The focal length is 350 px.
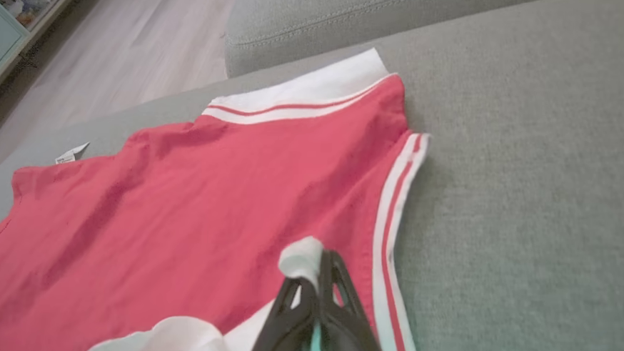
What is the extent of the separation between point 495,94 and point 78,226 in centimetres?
30.3

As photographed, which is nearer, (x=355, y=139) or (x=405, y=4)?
(x=355, y=139)

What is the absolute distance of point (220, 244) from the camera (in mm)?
202

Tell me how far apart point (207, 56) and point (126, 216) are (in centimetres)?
117.4

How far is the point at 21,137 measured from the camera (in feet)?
5.25

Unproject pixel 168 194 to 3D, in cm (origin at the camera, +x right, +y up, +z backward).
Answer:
(-10.2, -1.4, -25.1)

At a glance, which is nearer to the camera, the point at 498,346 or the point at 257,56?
the point at 498,346

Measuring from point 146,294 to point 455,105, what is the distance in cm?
21.7

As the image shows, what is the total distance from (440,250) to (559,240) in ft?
0.16

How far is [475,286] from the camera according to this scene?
0.481 ft

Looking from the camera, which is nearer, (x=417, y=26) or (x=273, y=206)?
(x=273, y=206)

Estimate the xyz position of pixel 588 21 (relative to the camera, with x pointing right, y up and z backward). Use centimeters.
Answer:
(17.4, 9.6, -23.3)

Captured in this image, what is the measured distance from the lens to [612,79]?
0.19m

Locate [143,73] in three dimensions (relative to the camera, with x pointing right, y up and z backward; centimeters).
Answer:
(-66.2, 39.5, -145.9)

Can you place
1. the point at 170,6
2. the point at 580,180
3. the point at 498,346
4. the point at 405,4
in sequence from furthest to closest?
the point at 170,6, the point at 405,4, the point at 580,180, the point at 498,346

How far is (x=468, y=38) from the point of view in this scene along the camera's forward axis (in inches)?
10.45

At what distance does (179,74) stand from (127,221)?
46.47 inches

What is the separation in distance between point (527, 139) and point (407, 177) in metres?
0.07

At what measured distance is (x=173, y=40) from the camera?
5.062ft

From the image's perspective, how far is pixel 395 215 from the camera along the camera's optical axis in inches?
6.76

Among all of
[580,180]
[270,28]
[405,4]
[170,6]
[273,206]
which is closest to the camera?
[580,180]

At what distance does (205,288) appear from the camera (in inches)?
7.31

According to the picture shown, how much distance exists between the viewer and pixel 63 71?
6.233ft
